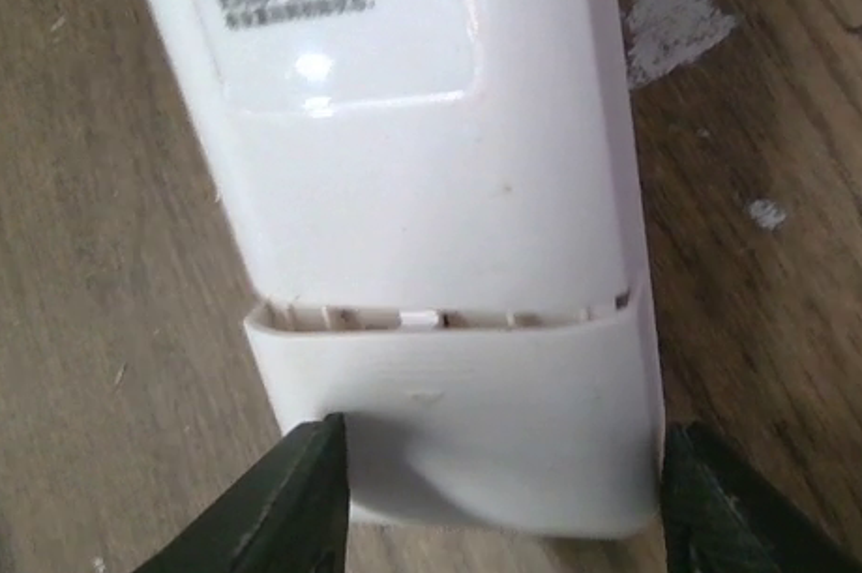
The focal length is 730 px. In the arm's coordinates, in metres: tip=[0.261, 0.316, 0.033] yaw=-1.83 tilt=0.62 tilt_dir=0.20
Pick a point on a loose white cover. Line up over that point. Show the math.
Loose white cover: pixel (469, 418)
Where the gripper would land: (523, 467)
Error right in the picture ≈ -0.004 m
Error up in the picture ≈ 0.007 m
Picture right, in the arm's axes = (cos(yaw), sin(yaw)) = (cos(-1.83), sin(-1.83)) = (-0.256, -0.967)
Picture up, in the arm's axes = (-sin(yaw), cos(yaw)) = (0.967, -0.256)
Move = error right · picture right + error up · picture up = -0.004 · (-0.256, -0.967) + 0.007 · (0.967, -0.256) = (0.008, 0.002) m
New position = tip + move = (0.261, 0.316) + (0.008, 0.002) = (0.269, 0.318) m
Length of the move = √(0.008² + 0.002²) = 0.008 m
Lined up already (within 0.02 m)? 0.008 < 0.02, so yes
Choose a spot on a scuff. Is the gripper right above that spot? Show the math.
Scuff: pixel (675, 17)
Where the gripper would land: (523, 467)
Error right in the picture ≈ 0.019 m
Error up in the picture ≈ 0.065 m
Picture right, in the arm's axes = (cos(yaw), sin(yaw)) = (cos(-1.83), sin(-1.83)) = (-0.256, -0.967)
Picture up, in the arm's axes = (-sin(yaw), cos(yaw)) = (0.967, -0.256)
Move = error right · picture right + error up · picture up = 0.019 · (-0.256, -0.967) + 0.065 · (0.967, -0.256) = (0.058, -0.035) m
New position = tip + move = (0.261, 0.316) + (0.058, -0.035) = (0.319, 0.281) m
Length of the move = √(0.058² + (-0.035)²) = 0.068 m
Lined up (within 0.02 m)? 0.068 ≥ 0.02, so no
